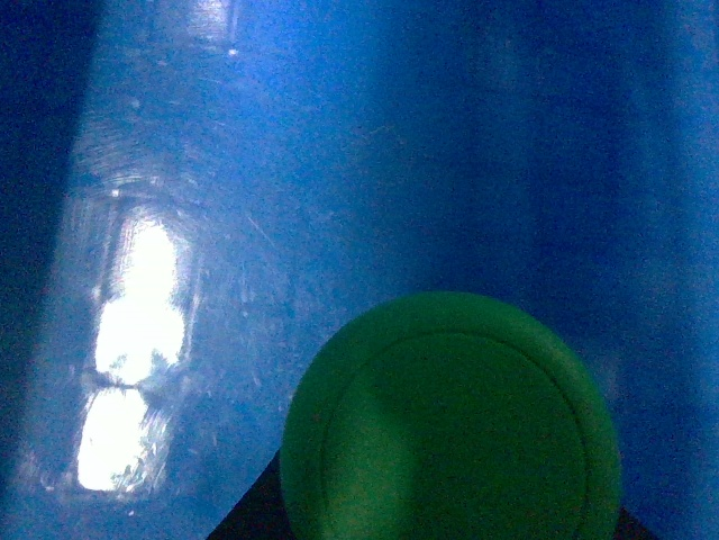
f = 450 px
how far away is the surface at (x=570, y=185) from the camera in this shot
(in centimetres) approx. 17.5 centimetres
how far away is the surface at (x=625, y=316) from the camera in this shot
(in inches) approx. 6.6 inches
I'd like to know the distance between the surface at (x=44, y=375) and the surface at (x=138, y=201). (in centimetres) approx. 6.4 centimetres
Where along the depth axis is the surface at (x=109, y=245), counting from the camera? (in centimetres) approx. 15.1 centimetres
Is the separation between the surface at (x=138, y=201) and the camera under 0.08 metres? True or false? false
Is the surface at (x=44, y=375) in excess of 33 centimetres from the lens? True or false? false
